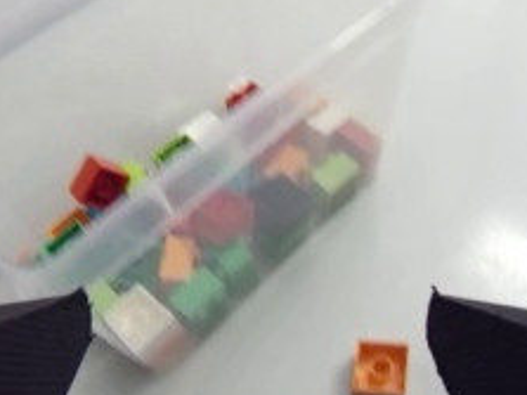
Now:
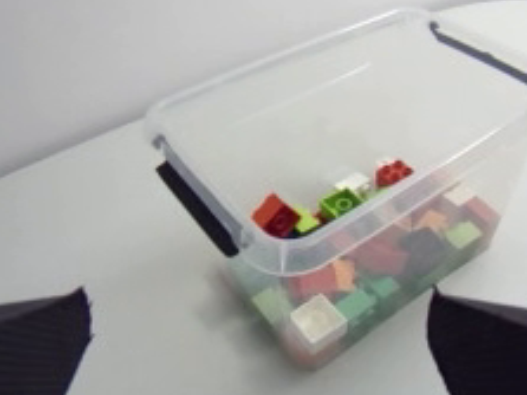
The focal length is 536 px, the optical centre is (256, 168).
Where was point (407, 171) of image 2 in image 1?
[261, 93]
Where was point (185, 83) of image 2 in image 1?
[10, 27]
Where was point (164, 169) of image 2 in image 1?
out of view
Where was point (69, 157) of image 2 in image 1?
out of view
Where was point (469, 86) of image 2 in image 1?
out of view
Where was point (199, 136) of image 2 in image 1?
out of view
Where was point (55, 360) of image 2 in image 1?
on the gripper
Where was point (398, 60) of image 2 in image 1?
out of view
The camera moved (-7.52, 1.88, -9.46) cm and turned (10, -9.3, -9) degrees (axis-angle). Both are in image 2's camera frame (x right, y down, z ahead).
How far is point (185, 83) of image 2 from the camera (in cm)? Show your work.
Same point in image 1: (10, 27)
Lens distortion: too large to triangulate
Depth ≈ 73.6 cm
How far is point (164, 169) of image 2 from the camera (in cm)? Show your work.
Same point in image 1: out of view, so can't triangulate
Depth ≈ 36.4 cm
